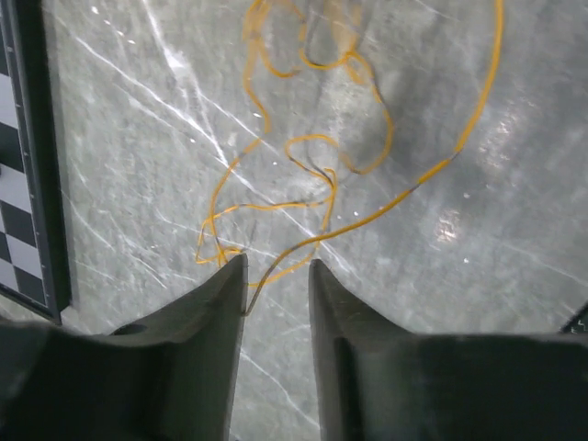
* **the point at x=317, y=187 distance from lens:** 8.4 in.
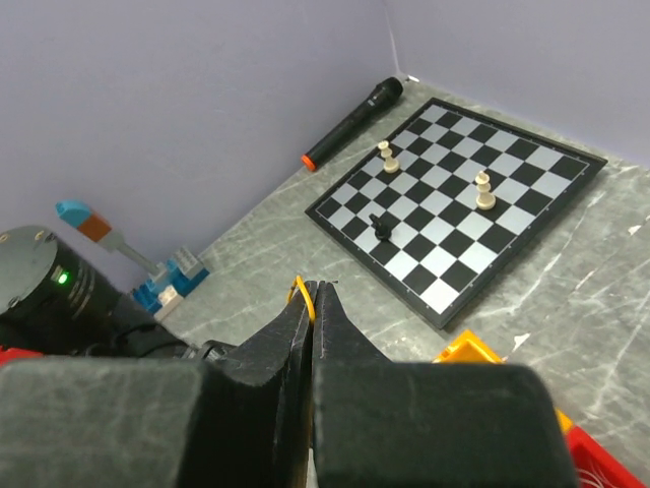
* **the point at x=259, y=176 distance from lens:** 31.3 in.
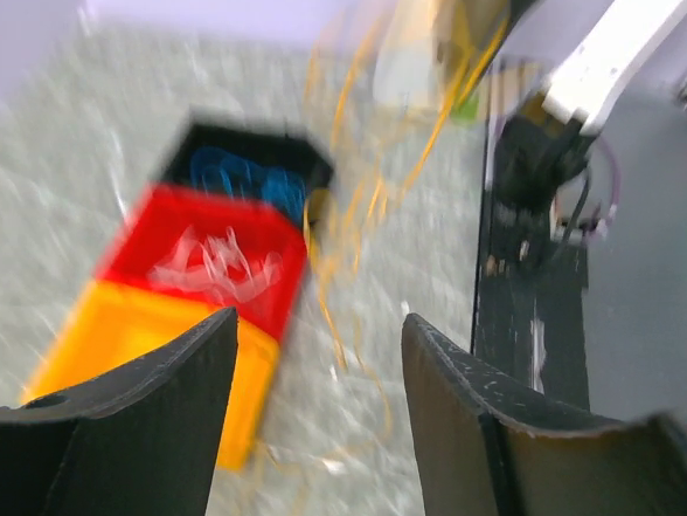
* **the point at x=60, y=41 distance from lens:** 29.5 in.
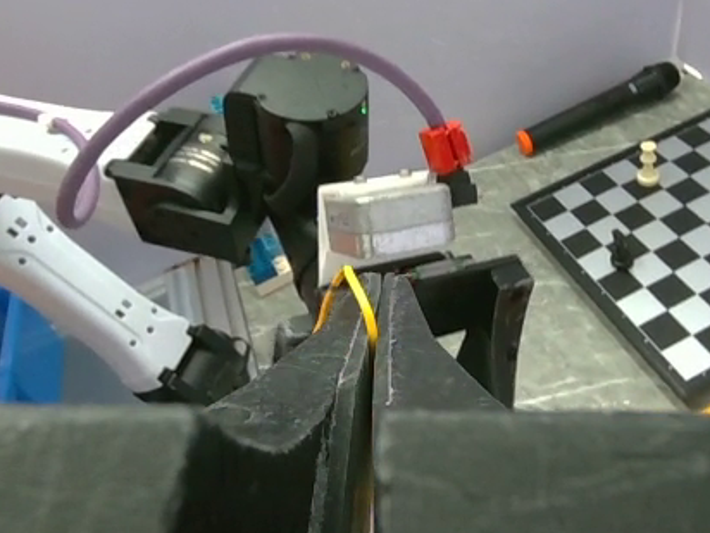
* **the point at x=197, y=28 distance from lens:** 29.0 in.
